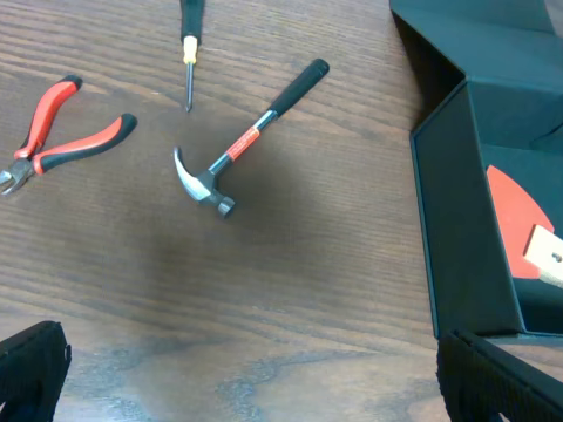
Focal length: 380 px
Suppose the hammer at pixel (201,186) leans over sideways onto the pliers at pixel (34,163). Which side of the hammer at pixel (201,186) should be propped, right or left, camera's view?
Left.
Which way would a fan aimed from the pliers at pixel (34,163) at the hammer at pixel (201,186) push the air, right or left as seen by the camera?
Right.
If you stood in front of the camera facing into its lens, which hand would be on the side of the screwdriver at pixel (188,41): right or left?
Right.
